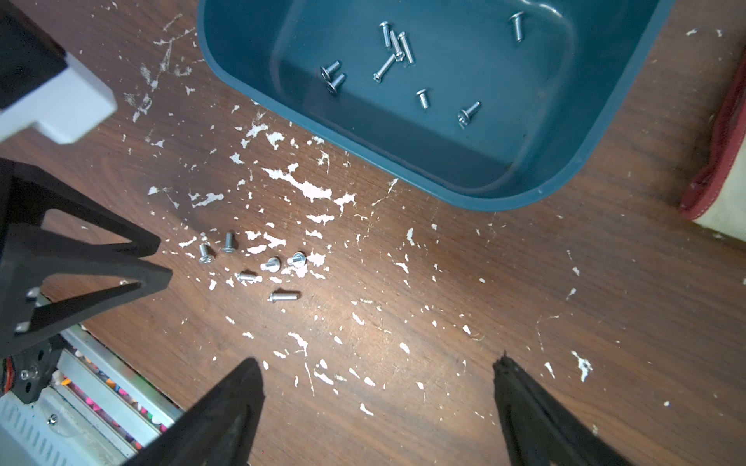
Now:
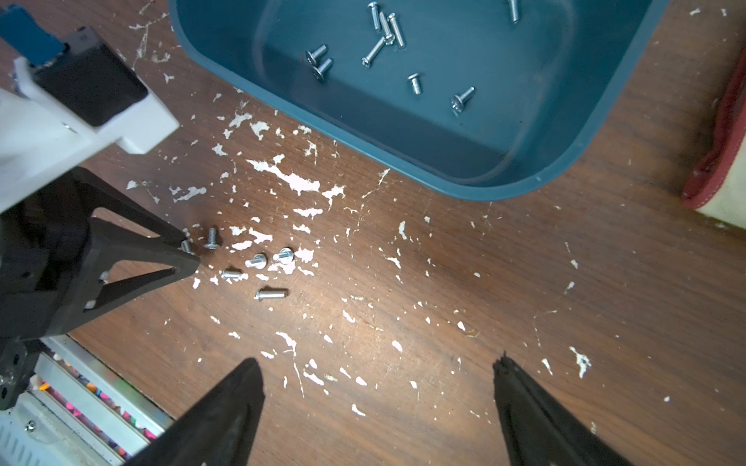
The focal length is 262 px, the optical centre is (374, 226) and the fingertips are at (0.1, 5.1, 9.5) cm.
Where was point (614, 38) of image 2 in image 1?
[612, 56]
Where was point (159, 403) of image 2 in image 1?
[174, 400]
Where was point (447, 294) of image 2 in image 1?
[453, 298]
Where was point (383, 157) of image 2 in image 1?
[391, 168]
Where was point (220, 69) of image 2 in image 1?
[237, 82]
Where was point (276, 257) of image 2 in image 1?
[290, 261]
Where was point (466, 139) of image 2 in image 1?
[471, 151]
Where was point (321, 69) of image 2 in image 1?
[335, 84]
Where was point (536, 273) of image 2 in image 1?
[539, 279]
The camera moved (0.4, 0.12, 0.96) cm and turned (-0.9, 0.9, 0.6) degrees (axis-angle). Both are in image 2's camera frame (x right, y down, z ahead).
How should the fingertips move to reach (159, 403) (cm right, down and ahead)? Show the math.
Match in image 1: (174, 400)
Lens distortion: small, but non-square pixels can throw off triangulation
Depth by eye ≈ 23.1 cm
Right of the camera ≈ -19.1 cm
Down from the camera ≈ 14.6 cm
Offset = (right, down, depth) - fingertips = (-19.1, 14.6, 23.1) - (0.1, 5.1, 9.5) = (-19.2, 9.5, 13.6) cm
Would the fingertips close on that exact spot? no
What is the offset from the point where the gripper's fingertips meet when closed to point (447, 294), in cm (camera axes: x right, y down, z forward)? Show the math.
Match in image 1: (453, 298)
Lens distortion: small
With the camera's turn undone = (453, 298) rotated by (0.9, -0.9, -0.6) degrees = (449, 292)
Shift in x = 449 - 447 = 2 px, too small to triangulate
Depth by eye ≈ 18.5 cm
Right of the camera ≈ 5.2 cm
Down from the camera ≈ 4.4 cm
Offset = (right, down, depth) - fingertips = (5.2, 4.4, 18.5) - (0.1, 5.1, 9.5) = (5.1, -0.7, 9.0) cm
Would the fingertips close on that exact spot? no
